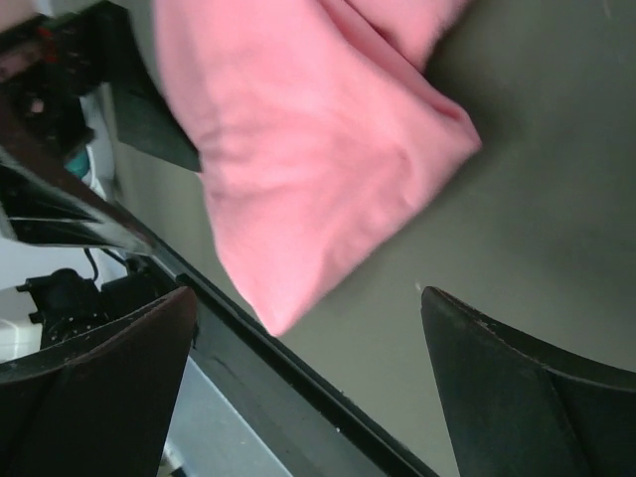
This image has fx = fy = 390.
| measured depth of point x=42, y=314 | 406 mm |
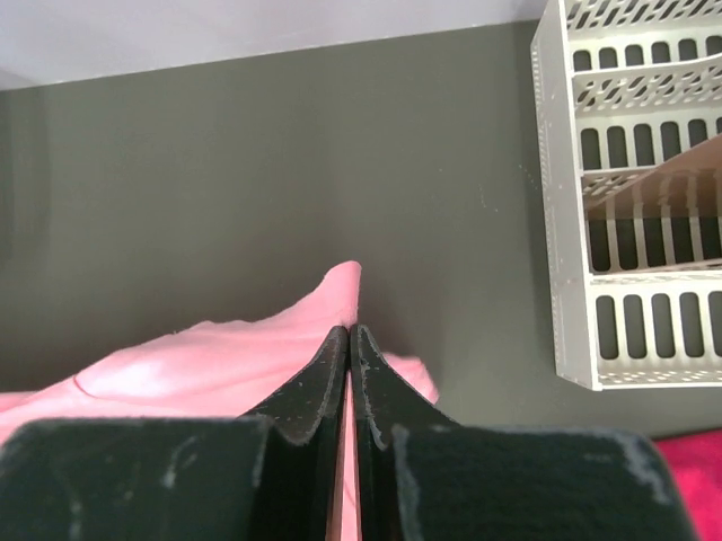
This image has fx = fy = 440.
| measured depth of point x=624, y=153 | 415 mm |
